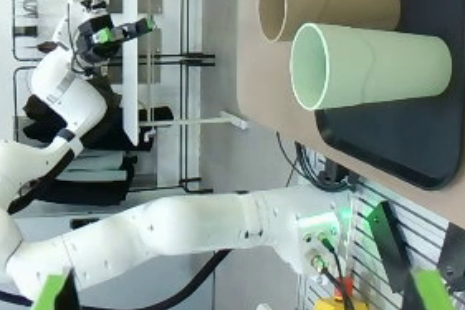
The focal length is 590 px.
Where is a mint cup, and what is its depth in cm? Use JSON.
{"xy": [343, 65], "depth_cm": 55.0}
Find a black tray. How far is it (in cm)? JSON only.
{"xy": [409, 140], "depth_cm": 68.4}
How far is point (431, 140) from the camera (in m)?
0.644
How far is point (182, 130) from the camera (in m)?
4.429
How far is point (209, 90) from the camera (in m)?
4.305
